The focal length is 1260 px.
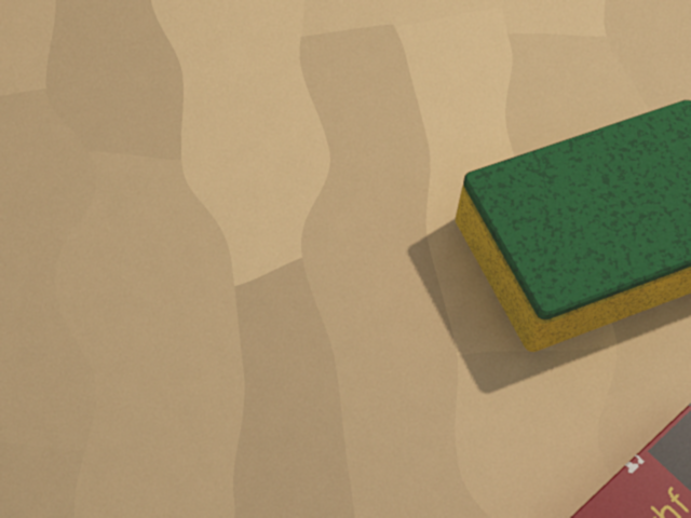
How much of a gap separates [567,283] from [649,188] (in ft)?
0.191

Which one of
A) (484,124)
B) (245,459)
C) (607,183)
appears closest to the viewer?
(245,459)

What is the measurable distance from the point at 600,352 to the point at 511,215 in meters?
0.066

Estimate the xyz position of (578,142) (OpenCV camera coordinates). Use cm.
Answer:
(9.5, -4.7, 51.5)

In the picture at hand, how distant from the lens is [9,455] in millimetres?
470

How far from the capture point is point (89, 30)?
0.577m

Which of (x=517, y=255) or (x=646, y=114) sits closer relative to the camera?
(x=517, y=255)

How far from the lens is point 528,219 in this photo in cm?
49.4

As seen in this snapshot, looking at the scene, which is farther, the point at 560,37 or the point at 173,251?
the point at 560,37

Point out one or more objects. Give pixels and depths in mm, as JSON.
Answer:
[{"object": "sponge", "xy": [585, 226], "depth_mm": 494}]

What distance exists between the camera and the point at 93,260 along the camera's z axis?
0.515 meters

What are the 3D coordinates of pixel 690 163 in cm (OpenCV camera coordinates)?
(14.0, -3.9, 51.2)

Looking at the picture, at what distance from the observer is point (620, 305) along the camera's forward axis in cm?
49.6

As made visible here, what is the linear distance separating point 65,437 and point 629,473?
20.9cm

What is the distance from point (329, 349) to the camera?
499 millimetres

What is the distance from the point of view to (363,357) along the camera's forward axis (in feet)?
1.633

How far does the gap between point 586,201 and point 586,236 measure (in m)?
0.017

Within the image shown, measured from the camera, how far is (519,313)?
49.4 cm
